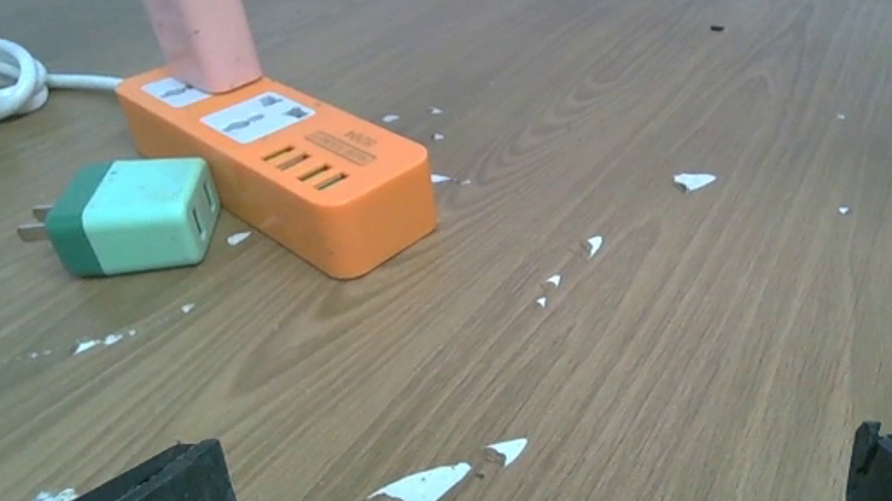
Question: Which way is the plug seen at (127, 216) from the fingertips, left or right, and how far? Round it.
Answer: 0.14 metres to the left.

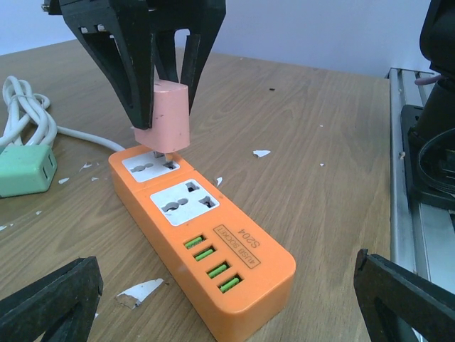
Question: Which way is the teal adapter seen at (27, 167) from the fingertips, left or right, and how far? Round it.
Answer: 0.15 metres to the left.

